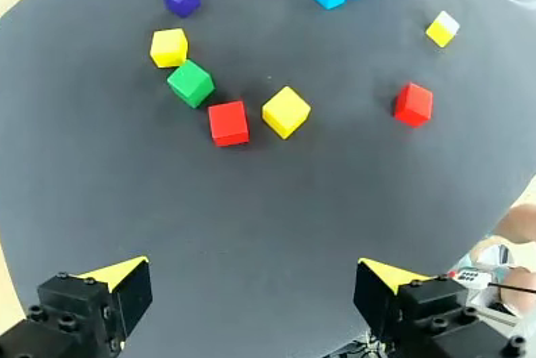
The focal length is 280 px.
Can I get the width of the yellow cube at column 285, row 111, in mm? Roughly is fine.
Best guess: 34 millimetres.

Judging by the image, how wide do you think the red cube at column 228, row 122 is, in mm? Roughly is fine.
Probably around 30 millimetres.

